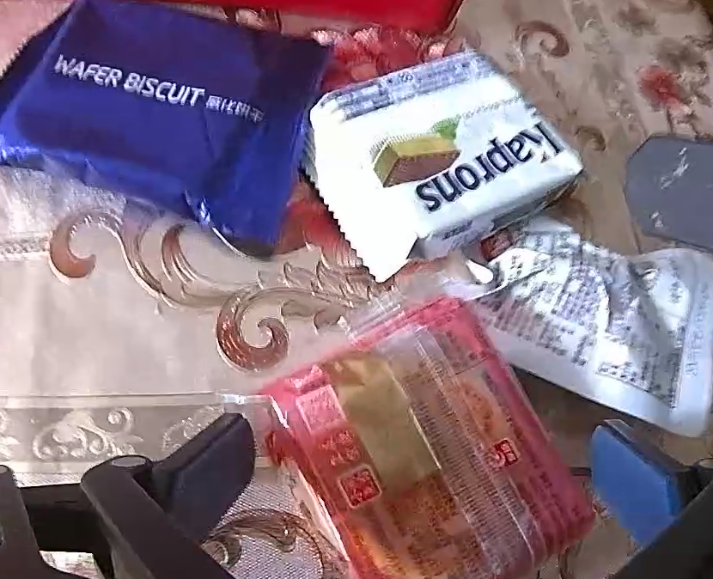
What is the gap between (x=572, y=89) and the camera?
0.735ft

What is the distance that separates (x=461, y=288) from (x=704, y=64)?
0.572ft

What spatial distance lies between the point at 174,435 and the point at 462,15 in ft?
0.596

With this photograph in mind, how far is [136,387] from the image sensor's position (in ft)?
0.529

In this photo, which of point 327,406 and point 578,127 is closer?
point 327,406

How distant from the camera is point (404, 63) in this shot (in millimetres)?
216

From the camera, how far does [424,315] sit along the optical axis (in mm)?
150

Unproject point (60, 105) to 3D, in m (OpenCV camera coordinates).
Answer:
(-0.090, -0.054, 0.173)

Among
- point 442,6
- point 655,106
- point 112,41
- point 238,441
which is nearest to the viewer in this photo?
point 238,441

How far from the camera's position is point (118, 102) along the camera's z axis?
17.7 cm

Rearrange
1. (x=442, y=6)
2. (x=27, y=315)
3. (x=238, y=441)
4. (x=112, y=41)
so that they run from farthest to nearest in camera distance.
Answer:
(x=442, y=6), (x=112, y=41), (x=27, y=315), (x=238, y=441)

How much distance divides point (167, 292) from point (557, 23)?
7.23 inches

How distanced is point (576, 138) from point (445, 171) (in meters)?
0.069

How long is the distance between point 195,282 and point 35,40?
0.103 m

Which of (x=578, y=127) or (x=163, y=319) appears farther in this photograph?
(x=578, y=127)

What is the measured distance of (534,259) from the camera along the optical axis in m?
0.178

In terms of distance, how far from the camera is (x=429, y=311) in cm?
15.2

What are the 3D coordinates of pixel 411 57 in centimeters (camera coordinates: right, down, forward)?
(1.8, -8.2, 21.7)

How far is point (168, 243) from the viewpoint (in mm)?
178

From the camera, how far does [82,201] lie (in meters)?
0.178

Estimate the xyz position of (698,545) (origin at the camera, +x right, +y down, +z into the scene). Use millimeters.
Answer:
(43, 33, 69)

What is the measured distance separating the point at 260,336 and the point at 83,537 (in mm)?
87

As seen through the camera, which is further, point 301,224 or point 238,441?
point 301,224
